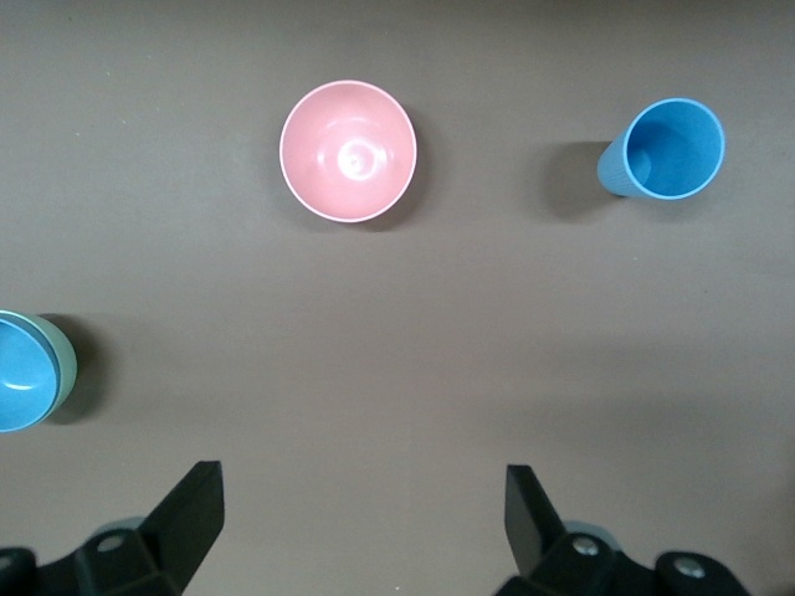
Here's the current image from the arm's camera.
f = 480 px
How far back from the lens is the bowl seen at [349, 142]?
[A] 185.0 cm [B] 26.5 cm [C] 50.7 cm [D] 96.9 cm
C
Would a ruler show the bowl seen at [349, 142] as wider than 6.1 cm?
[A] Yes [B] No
A
